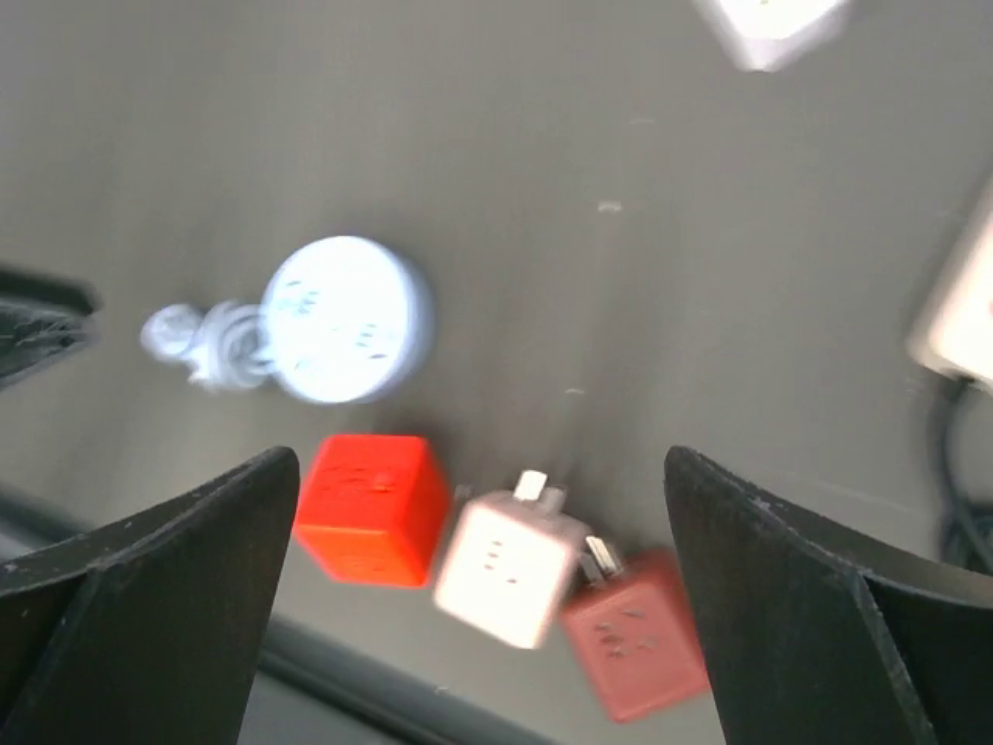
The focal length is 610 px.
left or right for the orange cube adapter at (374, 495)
Left, that's it.
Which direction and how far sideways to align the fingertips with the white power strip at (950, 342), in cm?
About 20.7 centimetres right.
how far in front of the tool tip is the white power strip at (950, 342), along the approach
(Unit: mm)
Around 104 millimetres forward.
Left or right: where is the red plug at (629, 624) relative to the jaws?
right
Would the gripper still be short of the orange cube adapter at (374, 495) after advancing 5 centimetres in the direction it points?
yes
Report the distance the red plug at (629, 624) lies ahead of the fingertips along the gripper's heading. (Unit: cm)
1.1 centimetres ahead.
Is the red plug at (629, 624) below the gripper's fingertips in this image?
Yes.
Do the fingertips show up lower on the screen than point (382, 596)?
No.
